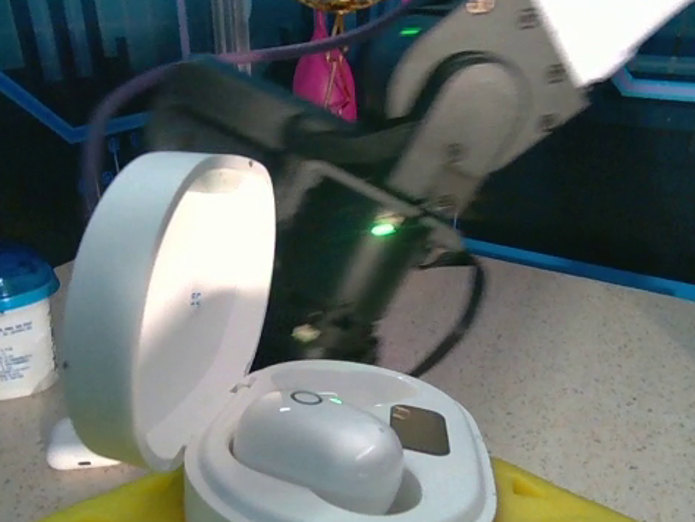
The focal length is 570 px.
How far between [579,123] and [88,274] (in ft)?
2.33

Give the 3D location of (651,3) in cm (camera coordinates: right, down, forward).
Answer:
(10.7, -9.0, 20.7)

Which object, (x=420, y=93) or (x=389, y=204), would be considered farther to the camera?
(x=389, y=204)

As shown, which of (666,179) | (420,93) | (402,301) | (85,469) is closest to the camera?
(420,93)

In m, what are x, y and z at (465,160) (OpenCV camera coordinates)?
(0.042, -0.035, 0.206)

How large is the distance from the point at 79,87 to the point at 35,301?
1.158 feet

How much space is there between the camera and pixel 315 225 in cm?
23.5

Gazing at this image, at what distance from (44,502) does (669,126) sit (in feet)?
2.27

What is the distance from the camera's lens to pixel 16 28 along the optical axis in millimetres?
600

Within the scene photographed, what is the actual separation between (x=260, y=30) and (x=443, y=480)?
872mm

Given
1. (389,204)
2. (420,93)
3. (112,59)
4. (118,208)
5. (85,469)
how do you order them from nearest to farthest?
(118,208) → (420,93) → (389,204) → (85,469) → (112,59)

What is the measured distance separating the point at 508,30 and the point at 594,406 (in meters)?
0.36

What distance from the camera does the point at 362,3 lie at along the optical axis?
56.5 centimetres

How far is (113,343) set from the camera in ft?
0.21

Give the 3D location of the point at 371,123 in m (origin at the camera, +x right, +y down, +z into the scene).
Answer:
(0.009, -0.052, 0.221)

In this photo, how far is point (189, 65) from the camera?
0.20 metres

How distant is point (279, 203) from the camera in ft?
0.73

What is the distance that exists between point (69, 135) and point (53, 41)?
104mm

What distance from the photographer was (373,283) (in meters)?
0.23

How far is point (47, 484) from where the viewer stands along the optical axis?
375 mm

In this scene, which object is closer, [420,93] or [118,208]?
[118,208]

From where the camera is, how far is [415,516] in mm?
64

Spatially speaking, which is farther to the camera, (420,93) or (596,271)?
(596,271)
